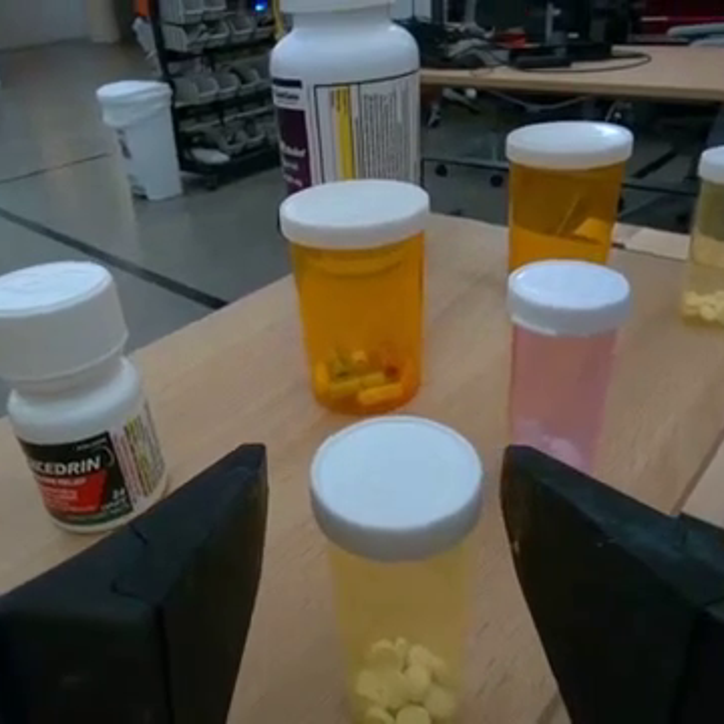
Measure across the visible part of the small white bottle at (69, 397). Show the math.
Physical span: about 3.3 cm
Edges: (8, 418), (139, 374)
Span in pixels = sqrt((139 - 8)^2 + (418 - 374)^2) = 138 px
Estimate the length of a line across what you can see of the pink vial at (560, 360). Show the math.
Physical span: about 2.4 cm
Edges: (511, 349), (611, 372)
Span in pixels = sqrt((611 - 511)^2 + (372 - 349)^2) = 103 px
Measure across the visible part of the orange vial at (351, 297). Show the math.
Physical span: about 3.9 cm
Edges: (298, 297), (423, 297)
Span in pixels = 423 - 298 = 125 px
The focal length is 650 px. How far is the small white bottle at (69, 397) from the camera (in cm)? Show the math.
Distance = focal length * physical span / span in pixels = 650 * 3.3 / 138 = 15.5 cm
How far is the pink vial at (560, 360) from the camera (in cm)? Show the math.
Distance = focal length * physical span / span in pixels = 650 * 2.4 / 103 = 15.1 cm
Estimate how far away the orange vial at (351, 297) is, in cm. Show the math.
Distance = focal length * physical span / span in pixels = 650 * 3.9 / 125 = 20.3 cm
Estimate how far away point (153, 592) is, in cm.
6.0
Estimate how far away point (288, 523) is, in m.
0.176
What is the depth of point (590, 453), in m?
0.173
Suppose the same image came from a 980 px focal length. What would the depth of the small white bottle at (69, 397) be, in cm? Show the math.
Distance = focal length * physical span / span in pixels = 980 * 3.3 / 138 = 23.4 cm
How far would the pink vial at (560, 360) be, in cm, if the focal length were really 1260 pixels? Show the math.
Distance = focal length * physical span / span in pixels = 1260 * 2.4 / 103 = 29.4 cm
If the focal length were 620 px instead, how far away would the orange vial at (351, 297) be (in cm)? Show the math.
Distance = focal length * physical span / span in pixels = 620 * 3.9 / 125 = 19.3 cm
